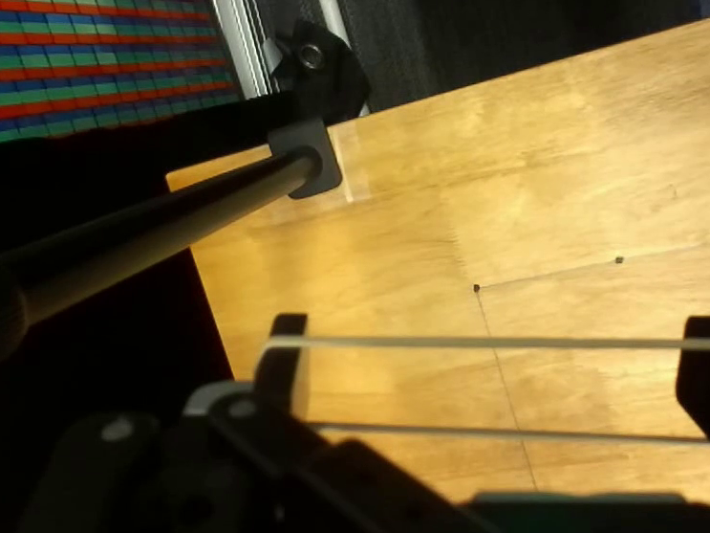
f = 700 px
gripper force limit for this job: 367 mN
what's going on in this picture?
a gripper with pale bands stretched across it hangs over a wooden table, with a dark pole fixed at the table's edge and a multicoloured patterned surface in the corner.
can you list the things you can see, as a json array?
["wooden tabletop", "dark pole", "black clamp or bracket", "black gripper parts", "pale stretched bands", "red, green and blue patterned surface", "silver metal bars"]
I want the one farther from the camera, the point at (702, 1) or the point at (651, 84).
The point at (702, 1).
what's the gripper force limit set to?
the gripper force limit is 367 mN.
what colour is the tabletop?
it's a yellowish light brown.
